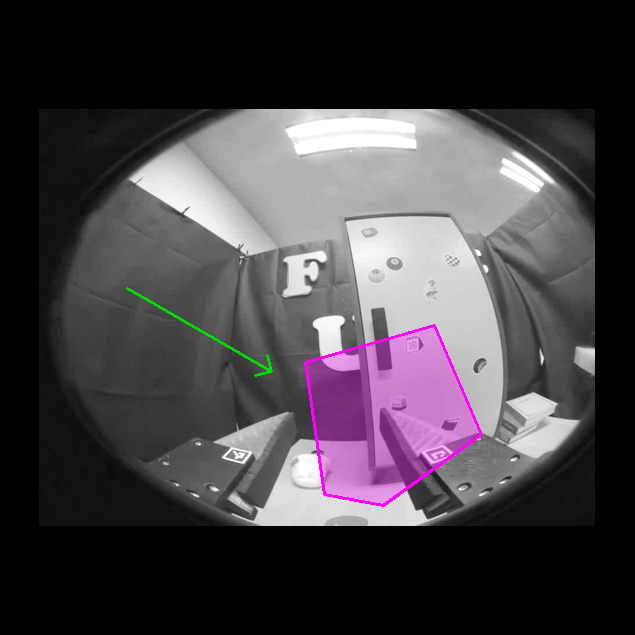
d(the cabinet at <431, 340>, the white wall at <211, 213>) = 214 cm
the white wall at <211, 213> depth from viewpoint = 139 cm
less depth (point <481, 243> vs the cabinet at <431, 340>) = the cabinet at <431, 340>
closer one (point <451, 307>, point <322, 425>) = point <451, 307>
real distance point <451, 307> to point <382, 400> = 30 cm
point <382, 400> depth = 38 cm
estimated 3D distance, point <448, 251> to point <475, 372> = 38 cm
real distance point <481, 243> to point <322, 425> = 175 cm
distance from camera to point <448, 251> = 39 cm
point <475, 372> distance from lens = 30 cm
